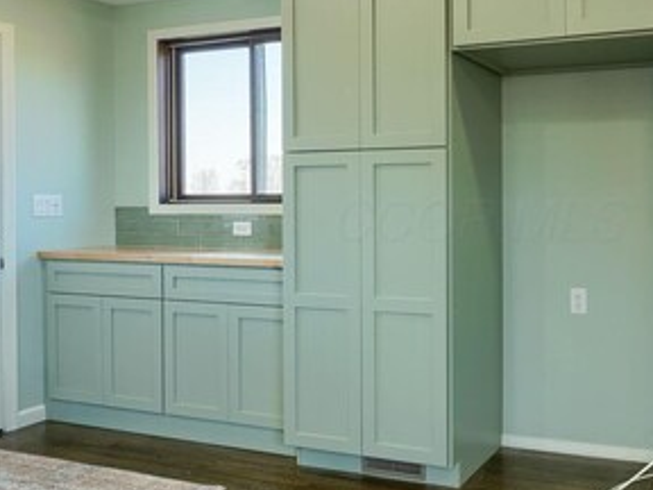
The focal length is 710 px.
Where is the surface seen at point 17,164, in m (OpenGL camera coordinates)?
(-1.59, 0.44, -4.25)

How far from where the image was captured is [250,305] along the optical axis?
3579 millimetres

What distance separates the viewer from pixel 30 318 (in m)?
4.34

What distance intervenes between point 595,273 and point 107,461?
2393mm

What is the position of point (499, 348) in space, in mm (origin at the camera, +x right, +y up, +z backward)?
(827, -489, -3303)

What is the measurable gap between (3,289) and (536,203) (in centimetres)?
283

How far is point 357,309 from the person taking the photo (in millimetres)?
3090

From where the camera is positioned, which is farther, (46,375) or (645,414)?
(46,375)

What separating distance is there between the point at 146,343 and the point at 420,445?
1630mm

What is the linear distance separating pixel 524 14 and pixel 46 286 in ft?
9.94

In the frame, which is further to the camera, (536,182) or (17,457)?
(17,457)

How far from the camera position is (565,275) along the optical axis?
3.14m

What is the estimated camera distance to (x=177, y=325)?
3823 millimetres

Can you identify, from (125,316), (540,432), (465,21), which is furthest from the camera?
(125,316)

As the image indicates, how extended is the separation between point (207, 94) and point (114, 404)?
5.91 ft

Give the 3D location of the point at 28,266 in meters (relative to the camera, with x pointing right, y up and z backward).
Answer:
(-1.55, -0.11, -4.32)

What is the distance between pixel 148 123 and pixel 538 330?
8.74ft

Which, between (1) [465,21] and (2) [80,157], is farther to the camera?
(2) [80,157]

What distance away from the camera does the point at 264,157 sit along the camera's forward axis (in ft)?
13.9

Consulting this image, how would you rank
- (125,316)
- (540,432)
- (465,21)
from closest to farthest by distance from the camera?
(465,21), (540,432), (125,316)

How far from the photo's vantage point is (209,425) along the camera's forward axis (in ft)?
12.4

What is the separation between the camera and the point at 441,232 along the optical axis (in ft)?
9.34

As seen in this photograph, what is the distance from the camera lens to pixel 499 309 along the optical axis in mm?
3293
